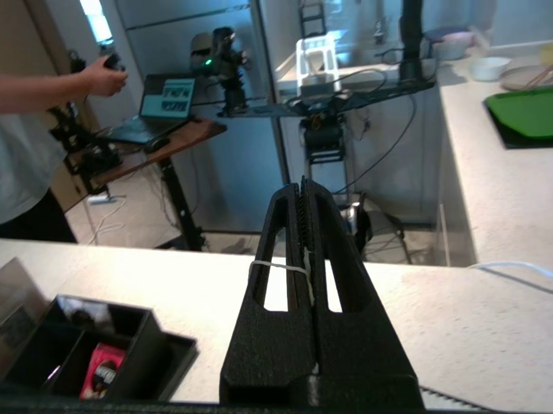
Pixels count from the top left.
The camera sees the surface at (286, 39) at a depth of 1.63m.
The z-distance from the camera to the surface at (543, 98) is 0.88m.
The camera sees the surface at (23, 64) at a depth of 2.52m.
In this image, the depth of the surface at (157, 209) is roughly 2.47m.
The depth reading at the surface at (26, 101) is 0.88m.
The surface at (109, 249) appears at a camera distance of 0.74m.
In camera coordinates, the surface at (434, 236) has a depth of 1.62m.
